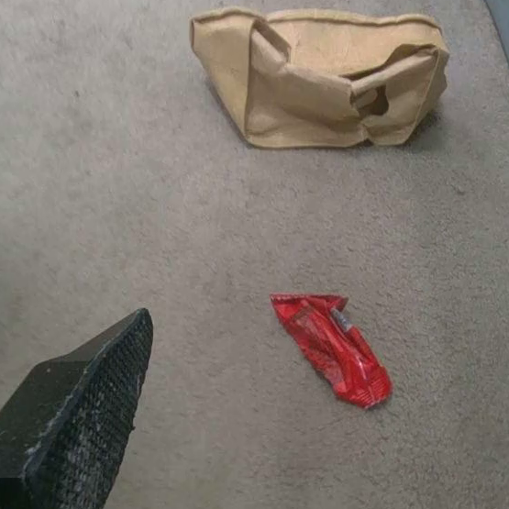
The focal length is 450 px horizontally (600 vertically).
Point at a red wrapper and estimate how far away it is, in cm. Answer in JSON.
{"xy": [330, 342], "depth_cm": 25.6}
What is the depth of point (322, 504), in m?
0.223
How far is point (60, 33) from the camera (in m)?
0.348
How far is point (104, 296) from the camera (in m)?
0.253
